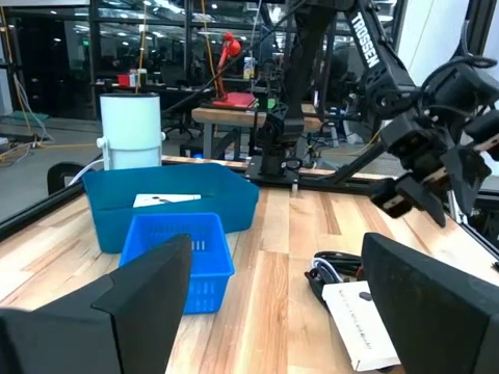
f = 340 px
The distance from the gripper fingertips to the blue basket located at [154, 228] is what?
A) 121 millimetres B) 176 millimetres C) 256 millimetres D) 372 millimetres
D
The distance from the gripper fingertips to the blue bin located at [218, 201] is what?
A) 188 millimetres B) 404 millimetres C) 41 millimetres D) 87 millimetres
B
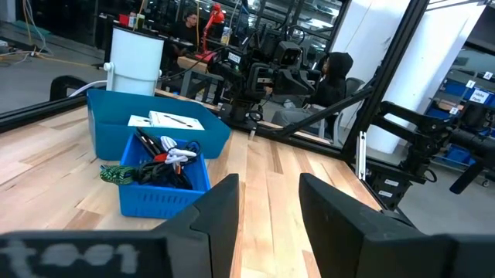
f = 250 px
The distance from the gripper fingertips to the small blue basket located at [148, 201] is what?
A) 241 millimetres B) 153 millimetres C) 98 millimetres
A
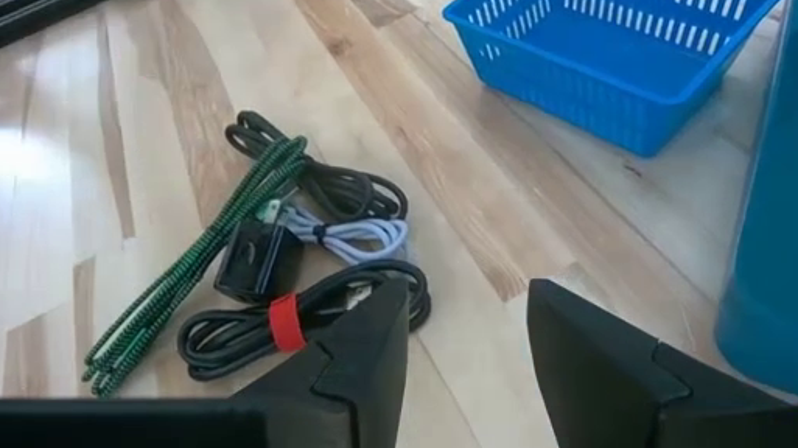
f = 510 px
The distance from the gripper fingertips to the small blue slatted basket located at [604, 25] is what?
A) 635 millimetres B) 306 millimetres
B
